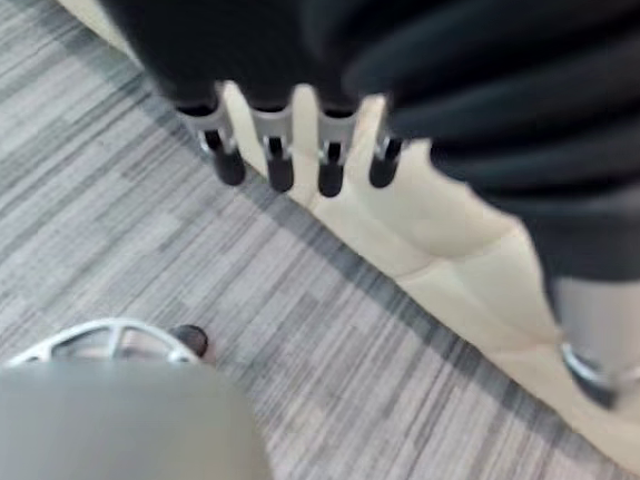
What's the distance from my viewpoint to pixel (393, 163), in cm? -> Estimated at 18.6 centimeters.
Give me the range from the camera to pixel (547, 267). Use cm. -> Approximately 10.5 centimeters.
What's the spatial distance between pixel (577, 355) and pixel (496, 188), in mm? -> About 98 millimeters apart.
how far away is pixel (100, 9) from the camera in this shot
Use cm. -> 45.5 centimeters.
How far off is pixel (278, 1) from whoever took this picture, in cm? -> It's roughly 7.7 centimeters from the lens.
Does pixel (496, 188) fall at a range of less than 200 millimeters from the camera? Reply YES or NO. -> YES
